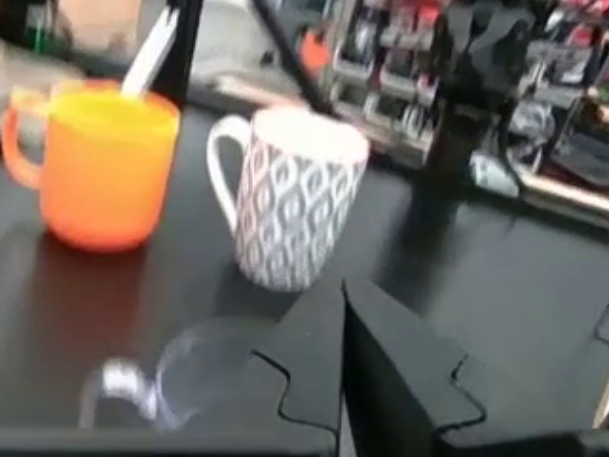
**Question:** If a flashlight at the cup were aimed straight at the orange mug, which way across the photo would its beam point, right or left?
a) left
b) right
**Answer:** a) left

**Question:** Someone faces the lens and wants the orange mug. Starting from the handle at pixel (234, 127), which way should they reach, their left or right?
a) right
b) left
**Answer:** a) right

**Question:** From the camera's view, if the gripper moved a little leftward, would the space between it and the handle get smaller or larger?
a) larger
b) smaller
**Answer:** b) smaller

